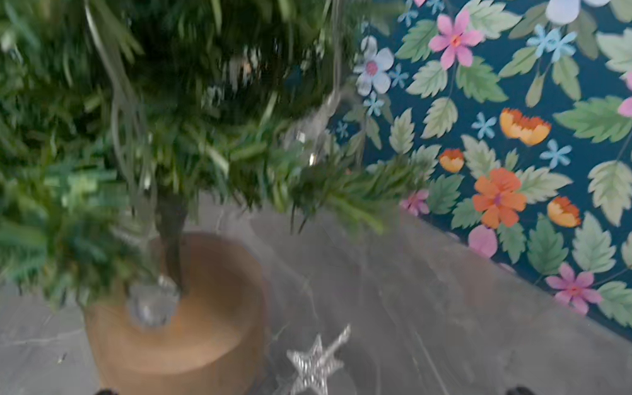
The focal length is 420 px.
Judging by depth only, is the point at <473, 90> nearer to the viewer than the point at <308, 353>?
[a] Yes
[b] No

[b] No

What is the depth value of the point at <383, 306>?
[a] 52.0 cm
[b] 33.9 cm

[a] 52.0 cm

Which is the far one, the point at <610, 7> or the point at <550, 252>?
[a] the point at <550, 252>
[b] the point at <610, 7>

[a] the point at <550, 252>

